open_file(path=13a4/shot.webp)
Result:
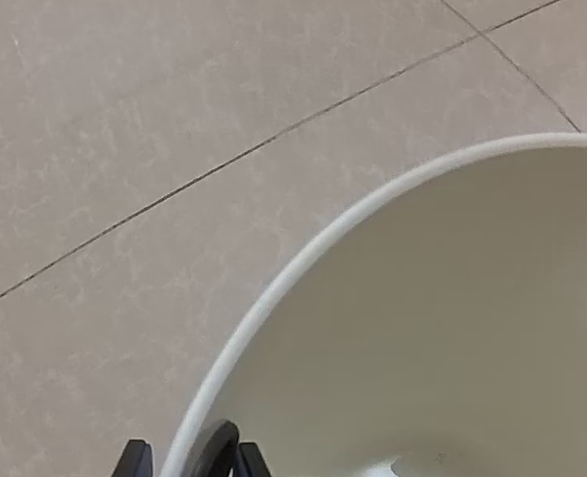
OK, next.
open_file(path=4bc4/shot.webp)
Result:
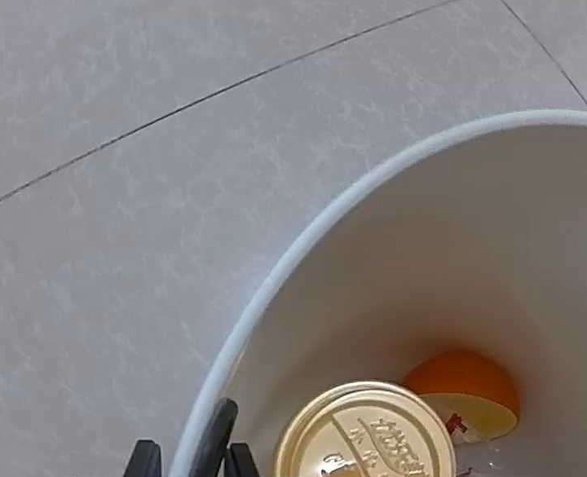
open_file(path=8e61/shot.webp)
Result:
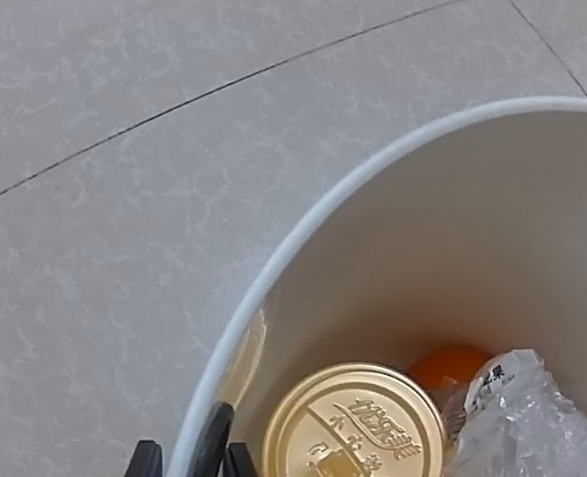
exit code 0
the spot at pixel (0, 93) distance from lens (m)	0.410
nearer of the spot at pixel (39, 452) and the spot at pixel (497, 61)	spot at pixel (39, 452)
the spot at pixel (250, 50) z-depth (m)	0.444
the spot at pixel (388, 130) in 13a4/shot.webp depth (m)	0.466
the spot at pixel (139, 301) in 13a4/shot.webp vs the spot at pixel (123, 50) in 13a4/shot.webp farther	spot at pixel (123, 50) in 13a4/shot.webp
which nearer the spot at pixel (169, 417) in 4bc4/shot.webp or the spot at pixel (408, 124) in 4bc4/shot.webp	spot at pixel (169, 417) in 4bc4/shot.webp
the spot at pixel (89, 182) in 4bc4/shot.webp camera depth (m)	0.391
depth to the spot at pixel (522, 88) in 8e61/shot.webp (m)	0.462
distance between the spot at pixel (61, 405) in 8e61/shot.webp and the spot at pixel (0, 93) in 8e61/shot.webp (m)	0.237
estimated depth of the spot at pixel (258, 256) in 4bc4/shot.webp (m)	0.390
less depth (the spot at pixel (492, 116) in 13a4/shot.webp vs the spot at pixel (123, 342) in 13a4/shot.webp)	spot at pixel (123, 342) in 13a4/shot.webp
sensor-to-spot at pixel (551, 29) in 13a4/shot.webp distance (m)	0.535
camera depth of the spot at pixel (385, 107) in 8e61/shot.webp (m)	0.438
